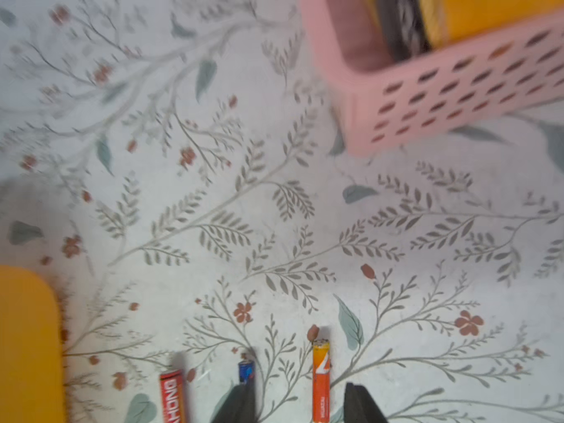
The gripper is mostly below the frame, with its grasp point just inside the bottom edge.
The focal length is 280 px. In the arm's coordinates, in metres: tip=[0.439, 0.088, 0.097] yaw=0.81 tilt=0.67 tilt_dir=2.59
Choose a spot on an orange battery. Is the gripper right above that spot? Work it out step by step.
Orange battery: pixel (321, 383)
Where the gripper would land: (318, 360)
Gap right in the picture ≈ 0.002 m
Gap up in the picture ≈ -0.012 m
Picture right, in the arm's axes = (cos(yaw), sin(yaw)) = (cos(0.81), sin(0.81)) = (0.689, 0.724)
Picture up, in the arm's axes = (-sin(yaw), cos(yaw)) = (-0.724, 0.689)
Move = gap right × picture right + gap up × picture up = 0.002 × (0.689, 0.724) + (-0.012) × (-0.724, 0.689) = (0.010, -0.007) m
Target = tip + move = (0.439, 0.088) + (0.010, -0.007) = (0.449, 0.081) m
Length of the move = √(0.010² + (-0.007)²) = 0.012 m
Lined up (within 0.02 m)? 0.012 < 0.02, so yes
